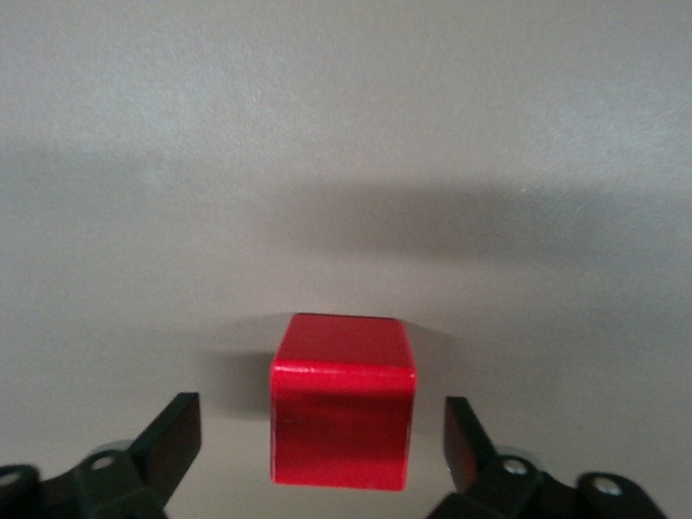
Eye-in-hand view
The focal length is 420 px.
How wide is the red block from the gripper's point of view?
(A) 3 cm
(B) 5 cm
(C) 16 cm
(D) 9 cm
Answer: (B)
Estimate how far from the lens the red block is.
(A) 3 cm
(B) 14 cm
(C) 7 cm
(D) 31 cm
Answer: (B)
